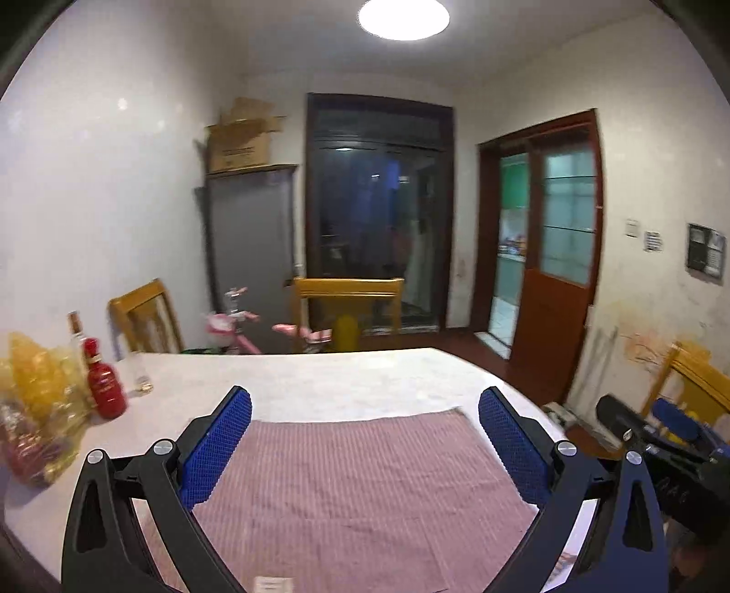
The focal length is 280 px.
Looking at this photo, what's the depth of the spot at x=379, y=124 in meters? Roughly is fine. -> 2.4
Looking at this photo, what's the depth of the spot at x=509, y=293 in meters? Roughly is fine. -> 3.0
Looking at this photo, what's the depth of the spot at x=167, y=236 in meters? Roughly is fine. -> 1.2
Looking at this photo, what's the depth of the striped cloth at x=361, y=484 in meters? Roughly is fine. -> 0.4
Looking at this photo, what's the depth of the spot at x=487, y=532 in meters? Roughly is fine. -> 0.3
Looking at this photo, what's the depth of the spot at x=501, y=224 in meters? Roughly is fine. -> 2.7
